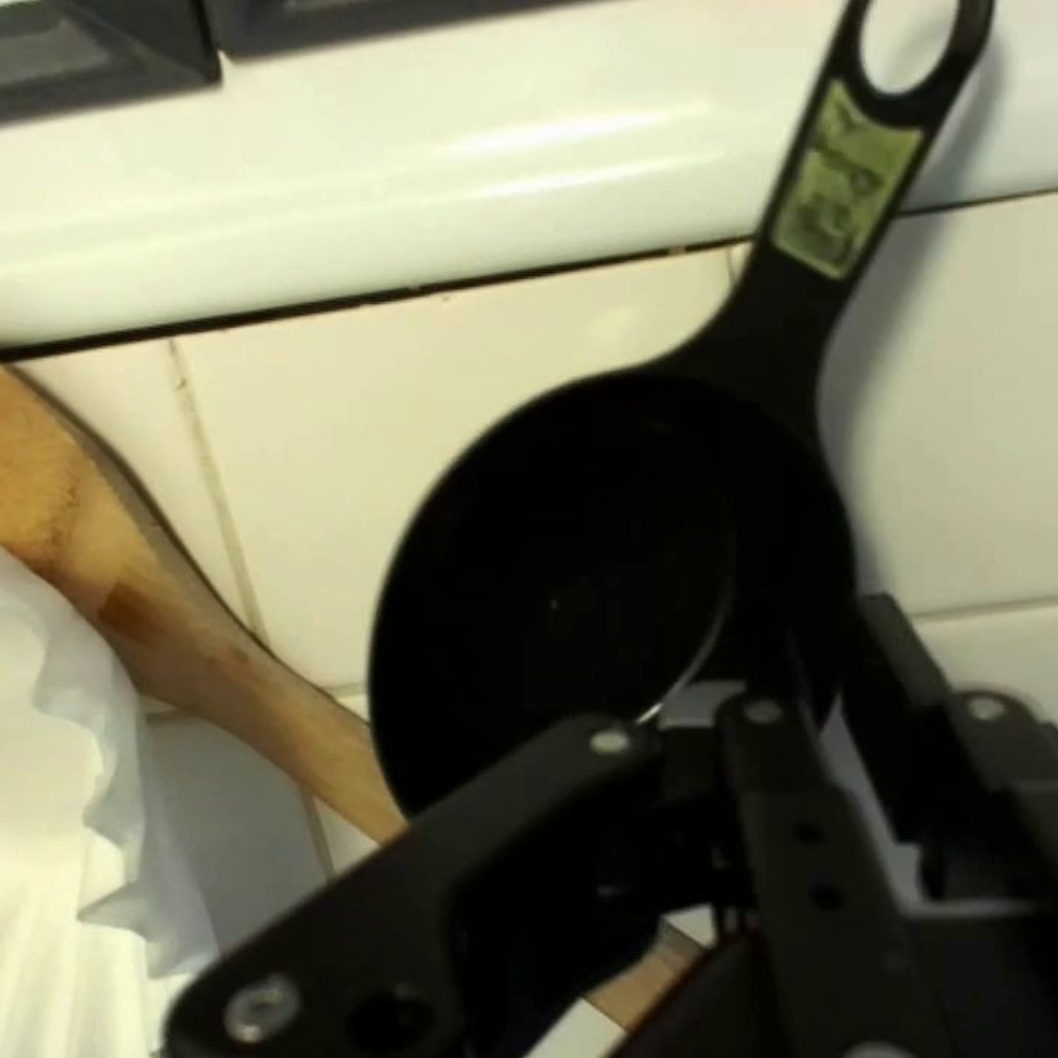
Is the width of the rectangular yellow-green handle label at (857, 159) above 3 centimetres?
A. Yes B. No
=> B.
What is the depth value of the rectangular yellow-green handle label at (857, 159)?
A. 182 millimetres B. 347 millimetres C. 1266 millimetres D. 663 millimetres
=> A.
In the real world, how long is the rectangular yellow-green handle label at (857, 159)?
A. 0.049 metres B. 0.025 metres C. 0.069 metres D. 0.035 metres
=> B.
